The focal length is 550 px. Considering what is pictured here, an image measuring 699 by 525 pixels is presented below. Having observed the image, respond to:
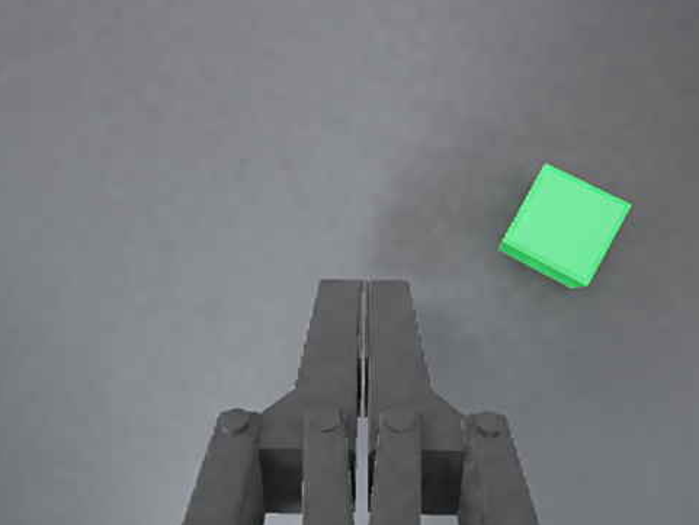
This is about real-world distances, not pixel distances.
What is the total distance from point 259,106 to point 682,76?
12.4 cm

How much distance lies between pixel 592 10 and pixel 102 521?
0.687 feet

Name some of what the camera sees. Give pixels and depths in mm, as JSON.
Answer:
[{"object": "block", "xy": [564, 227], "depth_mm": 130}]

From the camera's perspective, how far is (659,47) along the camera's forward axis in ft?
0.49

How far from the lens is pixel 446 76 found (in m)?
0.16

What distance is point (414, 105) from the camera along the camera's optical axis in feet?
0.53

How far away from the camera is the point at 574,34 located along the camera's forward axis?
0.504 feet

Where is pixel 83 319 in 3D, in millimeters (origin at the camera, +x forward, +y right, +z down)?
(179, -84, 18)

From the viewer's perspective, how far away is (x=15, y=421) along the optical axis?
0.18 metres

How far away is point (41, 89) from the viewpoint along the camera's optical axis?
0.621 ft

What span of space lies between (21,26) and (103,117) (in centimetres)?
4.9

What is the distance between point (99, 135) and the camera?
0.18 m

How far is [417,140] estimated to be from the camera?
6.34 inches

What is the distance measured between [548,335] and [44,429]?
0.16 m

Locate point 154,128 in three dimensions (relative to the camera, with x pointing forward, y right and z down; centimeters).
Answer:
(17.9, -6.3, -4.4)
